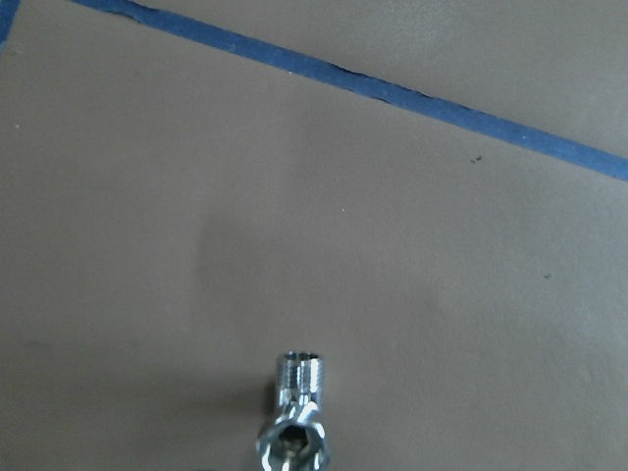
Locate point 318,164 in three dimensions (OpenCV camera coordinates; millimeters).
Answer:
(2, -33, 217)

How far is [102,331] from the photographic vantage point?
219 millimetres

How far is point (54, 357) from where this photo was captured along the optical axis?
21.9cm

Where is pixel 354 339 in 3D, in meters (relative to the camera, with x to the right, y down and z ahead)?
(0.019, 0.050, 0.216)

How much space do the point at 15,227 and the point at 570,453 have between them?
0.944 feet

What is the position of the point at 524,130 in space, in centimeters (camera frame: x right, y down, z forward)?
(9.9, -4.9, 21.5)

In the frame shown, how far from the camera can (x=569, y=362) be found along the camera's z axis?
0.214 meters

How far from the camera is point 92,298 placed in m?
0.219

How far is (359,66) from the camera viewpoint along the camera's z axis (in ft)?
0.712

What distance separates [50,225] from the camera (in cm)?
22.0

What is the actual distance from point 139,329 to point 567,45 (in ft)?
0.804

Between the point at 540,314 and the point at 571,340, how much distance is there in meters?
0.019

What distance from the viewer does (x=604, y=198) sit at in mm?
214

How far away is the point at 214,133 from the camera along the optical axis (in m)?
0.218

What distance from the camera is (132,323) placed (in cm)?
21.9

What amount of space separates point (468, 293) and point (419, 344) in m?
0.034

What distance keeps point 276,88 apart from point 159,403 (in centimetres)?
16.1

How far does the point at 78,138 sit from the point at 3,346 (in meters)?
0.108
